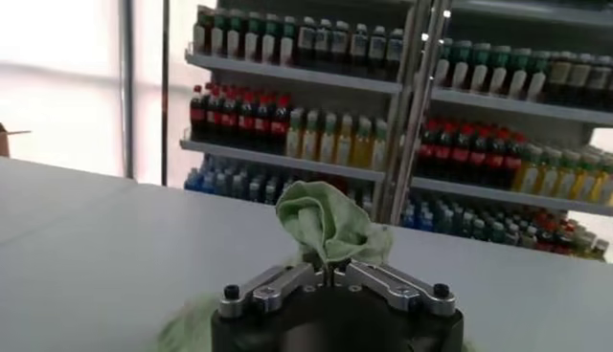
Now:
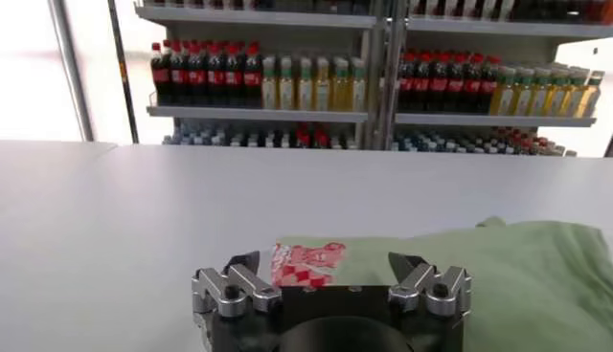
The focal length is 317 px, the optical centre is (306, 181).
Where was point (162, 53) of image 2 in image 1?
[202, 94]
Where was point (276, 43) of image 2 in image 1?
[307, 97]
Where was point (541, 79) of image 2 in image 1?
[570, 162]
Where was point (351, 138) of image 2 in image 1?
[368, 194]
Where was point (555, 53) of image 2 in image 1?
[590, 135]
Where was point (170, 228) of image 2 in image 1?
[148, 274]
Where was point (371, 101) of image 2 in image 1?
[392, 163]
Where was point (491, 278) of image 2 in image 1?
out of view
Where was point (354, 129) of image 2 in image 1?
[373, 187]
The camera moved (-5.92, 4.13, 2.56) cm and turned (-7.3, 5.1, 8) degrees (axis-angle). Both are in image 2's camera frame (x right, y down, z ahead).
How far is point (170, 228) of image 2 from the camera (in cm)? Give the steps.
Match in image 1: (148, 274)
Lens distortion: small
Without the rotation = (148, 274) rotated by (7.3, -5.1, -8) degrees = (129, 258)
Shift in x = 129 - 170 = -41 px
Pixels from centre = 129 - 306 = -177 px
Depth = (focal length × move right - pixels from centre × move ahead) / shift = (317 × (-5.92) - (-177) × 2.56) / (-41) = (-1876.64 - (-453.12)) / (-41) = -1423.52 / (-41) = 34.7 cm
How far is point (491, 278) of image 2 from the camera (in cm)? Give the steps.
Match in image 1: out of view, so can't triangulate
Depth by eye ≈ 28.3 cm
